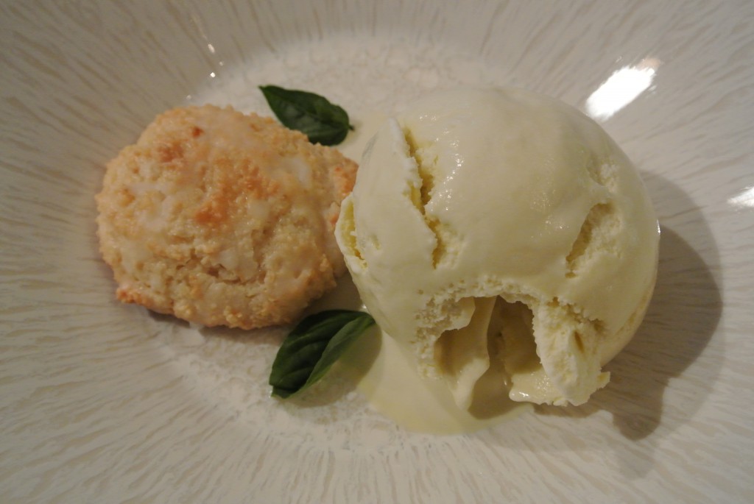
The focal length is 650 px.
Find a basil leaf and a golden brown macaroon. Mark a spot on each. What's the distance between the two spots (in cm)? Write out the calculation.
Basil leaf: at (315, 349), depth ≈ 14.4 cm
Golden brown macaroon: at (223, 218), depth ≈ 13.9 cm
Offset in the image plane ≈ 3.4 cm
Depth offset = 14.4 − 13.9 = 0.5 cm
Straight-line distance = √(offset in the image plane² + depth offset²) = √(3.4² + 0.5²) = 3.4 cm
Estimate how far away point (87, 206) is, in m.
0.162
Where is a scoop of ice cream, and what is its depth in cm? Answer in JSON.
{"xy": [501, 242], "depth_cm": 11.3}
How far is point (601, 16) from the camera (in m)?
0.169
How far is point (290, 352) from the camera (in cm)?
14.4
